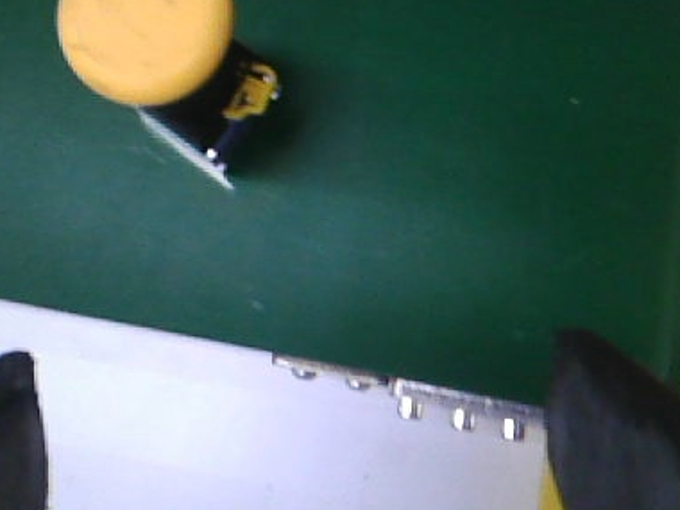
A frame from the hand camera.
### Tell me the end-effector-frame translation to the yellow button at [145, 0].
3.1cm left, then 4.1cm up, then 7.4cm forward

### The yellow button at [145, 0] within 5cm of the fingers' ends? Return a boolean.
false

